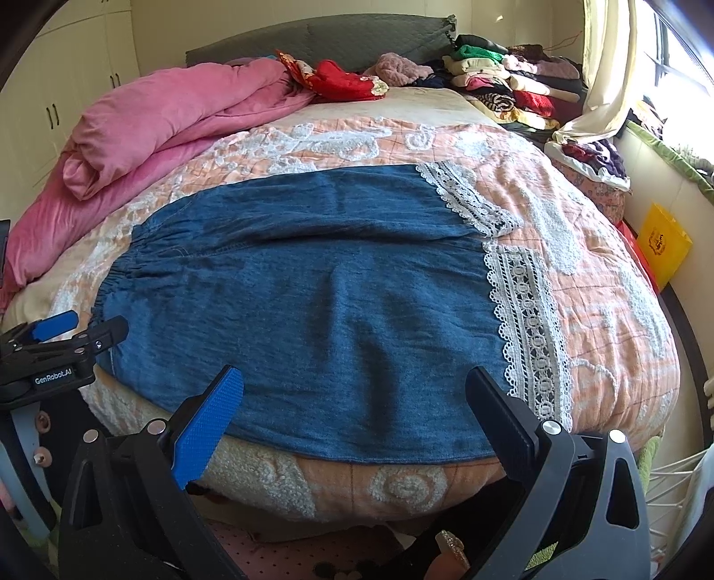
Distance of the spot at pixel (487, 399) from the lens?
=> roughly 86 mm
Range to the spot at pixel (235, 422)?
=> roughly 175 mm
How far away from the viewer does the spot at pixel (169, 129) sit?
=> roughly 443 mm
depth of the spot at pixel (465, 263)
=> roughly 244 mm
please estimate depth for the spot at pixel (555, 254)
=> roughly 261 mm
